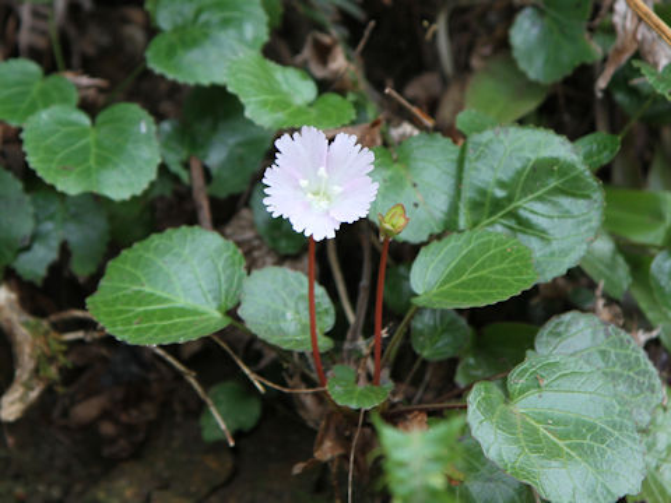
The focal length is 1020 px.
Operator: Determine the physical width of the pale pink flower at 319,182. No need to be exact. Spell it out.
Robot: twenty-seven millimetres
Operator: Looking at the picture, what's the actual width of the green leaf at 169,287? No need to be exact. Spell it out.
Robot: thirty millimetres
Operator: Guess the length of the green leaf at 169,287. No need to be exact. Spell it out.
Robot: forty-four millimetres
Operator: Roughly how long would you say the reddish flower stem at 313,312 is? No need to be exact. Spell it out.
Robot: thirty-five millimetres
